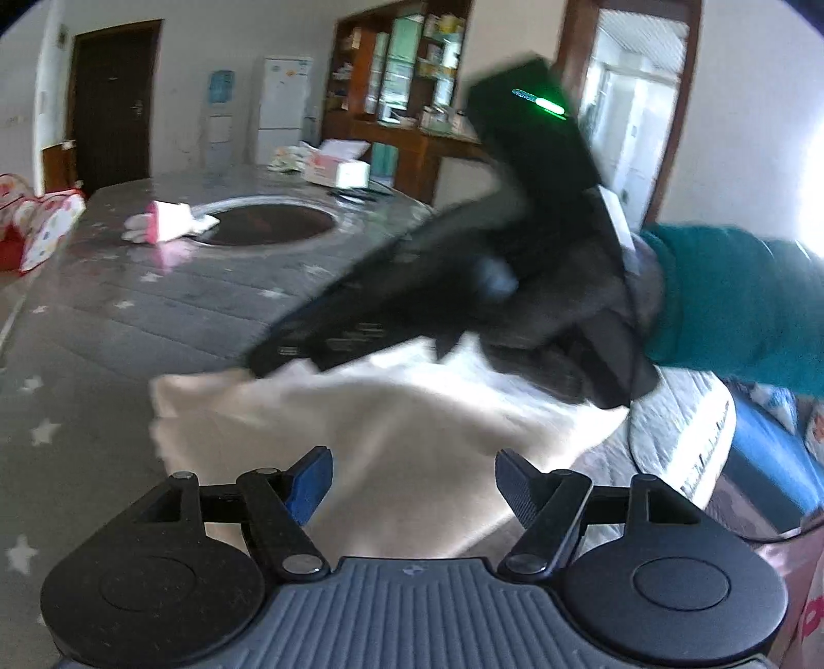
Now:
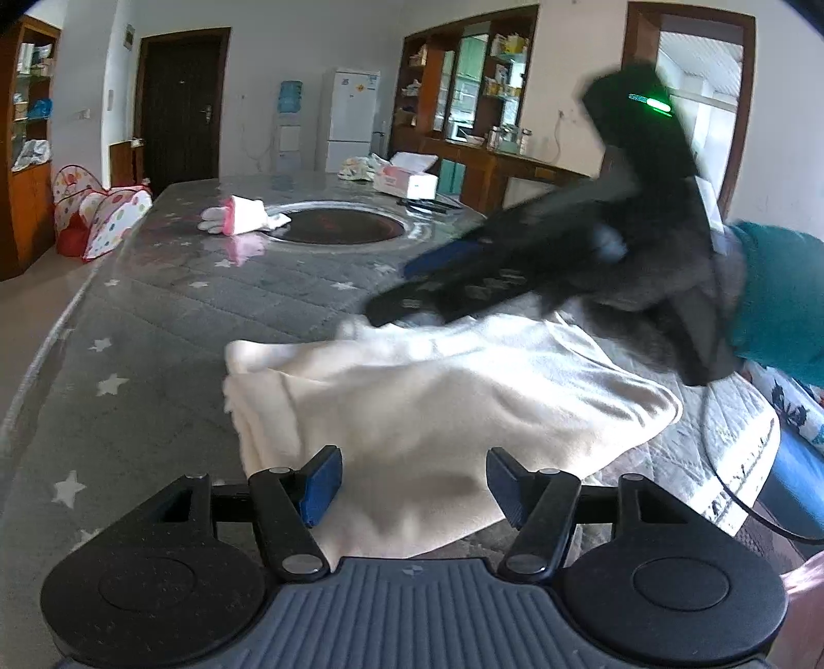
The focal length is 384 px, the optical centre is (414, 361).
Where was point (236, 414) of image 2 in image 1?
[168, 462]
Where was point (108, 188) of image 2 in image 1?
[41, 195]
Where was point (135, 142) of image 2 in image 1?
[67, 144]
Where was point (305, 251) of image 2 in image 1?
[232, 255]
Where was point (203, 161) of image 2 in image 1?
[135, 158]
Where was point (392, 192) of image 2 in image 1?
[322, 182]
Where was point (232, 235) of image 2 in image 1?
[158, 243]
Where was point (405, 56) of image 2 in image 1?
[337, 40]
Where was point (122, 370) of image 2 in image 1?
[53, 413]
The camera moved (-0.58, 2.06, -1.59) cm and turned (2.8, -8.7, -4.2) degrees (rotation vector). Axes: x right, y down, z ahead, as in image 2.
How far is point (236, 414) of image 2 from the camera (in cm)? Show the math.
Same point in image 1: (168, 462)
Lens distortion: too large to triangulate
Depth by eye ≈ 19.1 cm
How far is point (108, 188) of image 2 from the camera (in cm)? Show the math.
Same point in image 1: (41, 195)
Lens distortion: too large to triangulate
Depth by eye ≈ 237.4 cm
